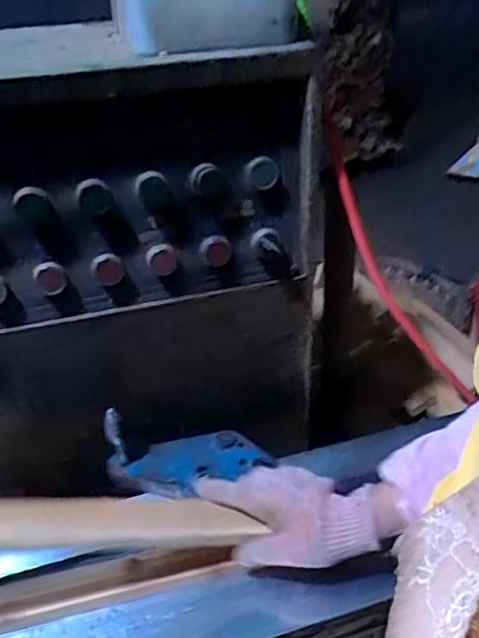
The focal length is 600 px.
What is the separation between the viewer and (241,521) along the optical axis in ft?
1.869

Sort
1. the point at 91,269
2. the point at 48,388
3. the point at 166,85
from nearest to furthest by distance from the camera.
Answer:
the point at 166,85 < the point at 91,269 < the point at 48,388

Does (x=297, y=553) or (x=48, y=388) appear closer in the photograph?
(x=297, y=553)

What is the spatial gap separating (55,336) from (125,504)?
193 mm

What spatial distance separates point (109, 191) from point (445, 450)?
394 mm

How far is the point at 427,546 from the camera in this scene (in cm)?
29.3

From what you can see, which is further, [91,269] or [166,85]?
[91,269]

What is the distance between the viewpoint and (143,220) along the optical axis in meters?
0.602

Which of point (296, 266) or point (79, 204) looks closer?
point (79, 204)

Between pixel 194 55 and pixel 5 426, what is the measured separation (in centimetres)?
42.9

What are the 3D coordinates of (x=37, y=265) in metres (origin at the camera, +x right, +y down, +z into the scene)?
(-0.192, -0.049, 0.589)

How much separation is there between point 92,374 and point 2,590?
236mm

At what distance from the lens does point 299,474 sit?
0.619 metres

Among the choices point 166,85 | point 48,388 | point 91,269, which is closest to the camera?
point 166,85

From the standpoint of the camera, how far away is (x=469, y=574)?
25.9 centimetres

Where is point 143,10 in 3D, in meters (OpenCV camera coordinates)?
(-0.082, -0.266, 0.554)

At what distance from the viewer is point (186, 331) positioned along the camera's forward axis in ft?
2.208

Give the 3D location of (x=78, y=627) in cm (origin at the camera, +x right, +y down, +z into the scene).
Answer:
(-15.7, 29.9, 56.4)

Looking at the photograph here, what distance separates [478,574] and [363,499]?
310 mm

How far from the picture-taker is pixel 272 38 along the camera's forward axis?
0.562m

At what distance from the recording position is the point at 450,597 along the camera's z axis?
0.264 meters

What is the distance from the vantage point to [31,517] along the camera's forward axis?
0.519 meters

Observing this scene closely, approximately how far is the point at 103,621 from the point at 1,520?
0.155m
